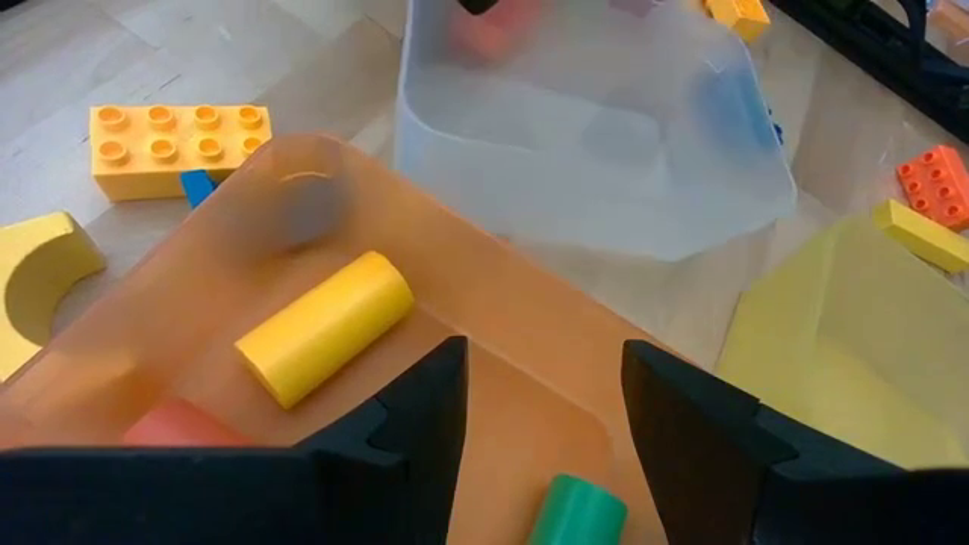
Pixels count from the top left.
If someone pokes the right side of the green roll from the camera's perspective, does it slide closer or farther with respect to the yellow cylinder at [297, 348]?
closer
Which of the green roll or the yellow cylinder at [297, 348] could be slid left, as the camera sees it, without getting any closer to the other?
the yellow cylinder
Would cropping away the left half of the photo leave the part of the orange plastic tray at [143, 353] in it?
no
If a hand at the photo's centre reaches for the orange plastic tray at [143, 353], does it go left or right?
left
